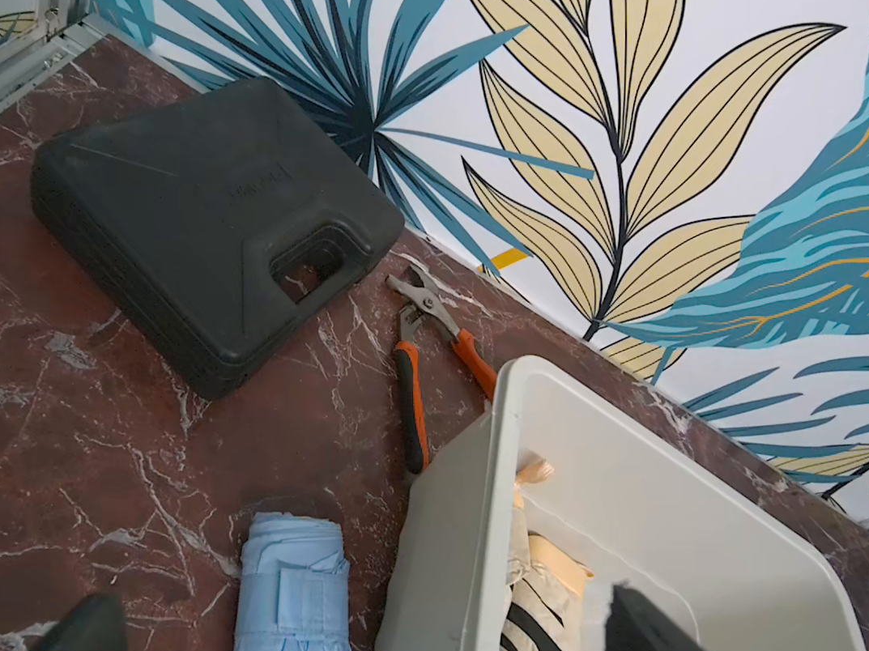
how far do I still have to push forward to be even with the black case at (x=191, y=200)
Approx. 30cm
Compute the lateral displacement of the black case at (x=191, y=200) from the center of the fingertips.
Left by 12cm
